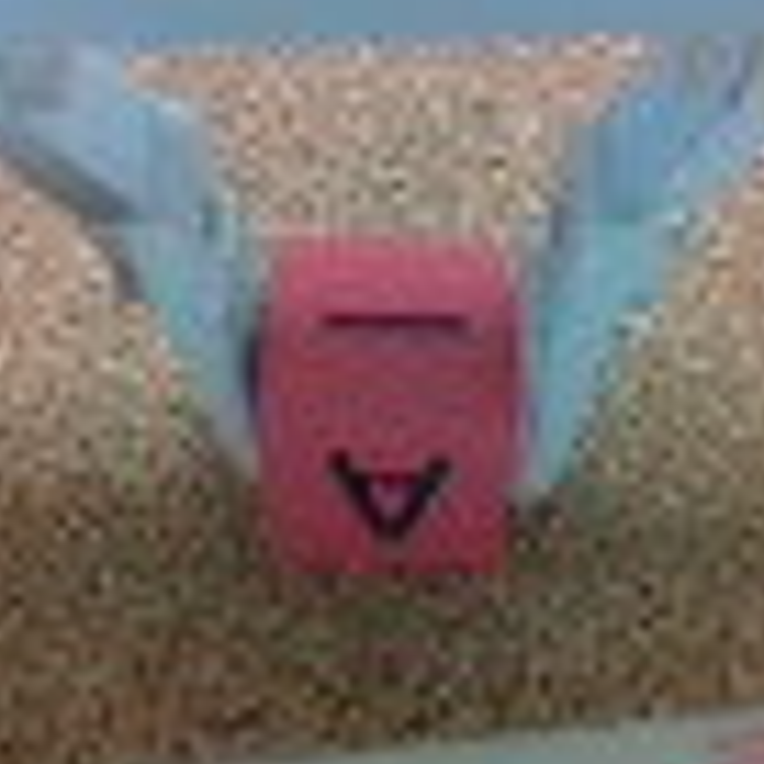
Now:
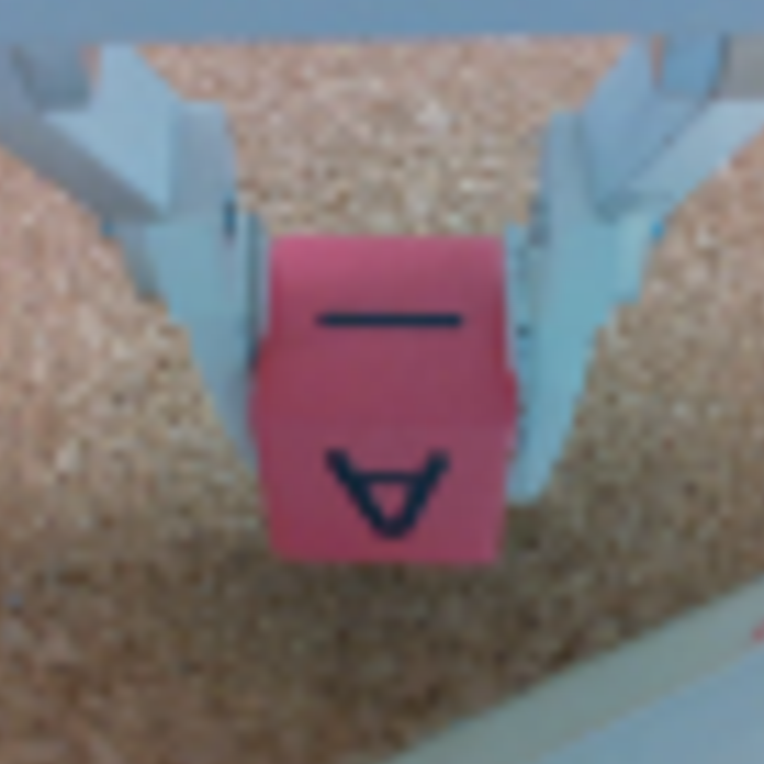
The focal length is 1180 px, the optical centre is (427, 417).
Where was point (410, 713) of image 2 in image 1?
[218, 732]
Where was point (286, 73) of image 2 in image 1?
[393, 49]
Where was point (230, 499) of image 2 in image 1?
[137, 447]
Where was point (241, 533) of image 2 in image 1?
[131, 485]
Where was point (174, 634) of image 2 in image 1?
[13, 567]
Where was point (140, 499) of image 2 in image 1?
[47, 420]
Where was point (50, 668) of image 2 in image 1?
out of view
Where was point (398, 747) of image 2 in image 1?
out of view
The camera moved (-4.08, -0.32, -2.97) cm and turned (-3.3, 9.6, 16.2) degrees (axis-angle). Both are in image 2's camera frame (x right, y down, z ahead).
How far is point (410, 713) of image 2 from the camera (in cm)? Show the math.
Match in image 1: (218, 732)
Lens distortion: small
With the camera's turn undone = (218, 732) rotated by (3.3, -9.6, -16.2) degrees = (104, 746)
Shift in x = 104 - 410 = -306 px
Pixels from centre = 104 - 427 = -323 px
Depth = (focal length × move right - pixels from centre × move ahead) / shift = (1180 × (-4.08) - (-323) × (-2.97)) / (-306) = (-4814.4 - 959.31) / (-306) = -5773.71 / (-306) = 18.9 cm
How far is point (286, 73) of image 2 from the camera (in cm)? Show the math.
Match in image 1: (393, 49)
Lens distortion: small
With the camera's turn undone = (393, 49) rotated by (3.3, -9.6, -16.2) degrees = (75, 17)
Shift in x = 75 - 286 = -211 px
Pixels from centre = 75 - 427 = -352 px
Depth = (focal length × move right - pixels from centre × move ahead) / shift = (1180 × (-4.08) - (-352) × (-2.97)) / (-211) = (-4814.4 - 1045.44) / (-211) = -5859.84 / (-211) = 27.8 cm
